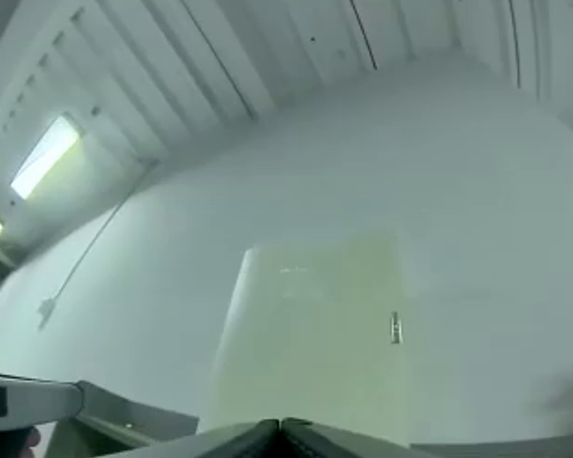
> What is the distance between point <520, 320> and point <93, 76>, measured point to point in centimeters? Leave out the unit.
244.6
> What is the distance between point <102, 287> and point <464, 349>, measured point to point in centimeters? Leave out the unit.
121.3
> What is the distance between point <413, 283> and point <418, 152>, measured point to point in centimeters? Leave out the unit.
42.0
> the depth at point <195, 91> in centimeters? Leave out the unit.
158.2
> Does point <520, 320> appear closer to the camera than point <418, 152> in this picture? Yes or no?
yes
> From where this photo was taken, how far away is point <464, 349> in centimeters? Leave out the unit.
34.0
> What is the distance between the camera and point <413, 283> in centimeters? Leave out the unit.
46.1
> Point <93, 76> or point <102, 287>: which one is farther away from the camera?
point <93, 76>
